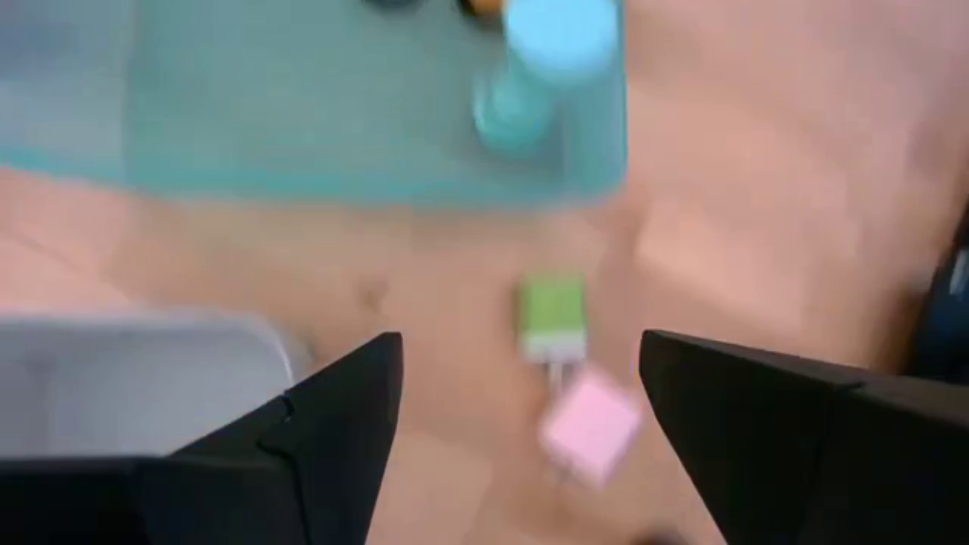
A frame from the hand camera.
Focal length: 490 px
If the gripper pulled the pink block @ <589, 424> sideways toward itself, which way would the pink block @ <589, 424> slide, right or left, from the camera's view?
Left
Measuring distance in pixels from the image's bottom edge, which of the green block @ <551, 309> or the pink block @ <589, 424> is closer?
The pink block
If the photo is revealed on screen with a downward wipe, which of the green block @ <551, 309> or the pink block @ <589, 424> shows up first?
The green block
